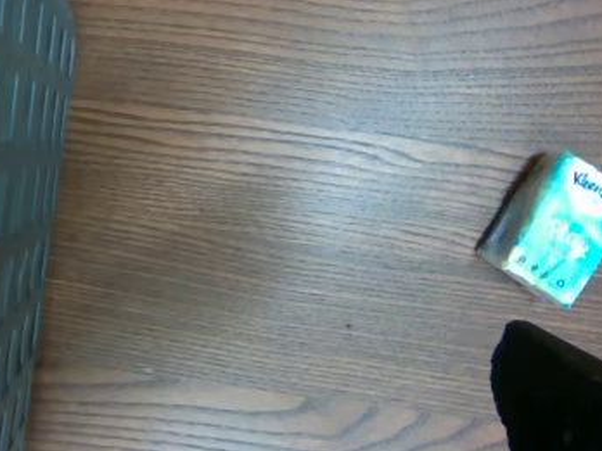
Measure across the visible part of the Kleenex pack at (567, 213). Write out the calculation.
Actual span: about 7.5 cm
Edge pixels: (522, 282), (596, 169)
Span in pixels = sqrt((596 - 522)^2 + (282 - 169)^2) = 135 px
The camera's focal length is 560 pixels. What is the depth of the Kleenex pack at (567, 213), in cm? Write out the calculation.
Distance = focal length * actual span / span in pixels = 560 * 7.5 / 135 = 31.1 cm
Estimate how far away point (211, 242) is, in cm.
34.0
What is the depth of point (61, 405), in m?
0.340
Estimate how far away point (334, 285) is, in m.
0.337
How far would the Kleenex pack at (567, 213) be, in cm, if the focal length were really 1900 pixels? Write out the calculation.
Distance = focal length * actual span / span in pixels = 1900 * 7.5 / 135 = 105.6 cm
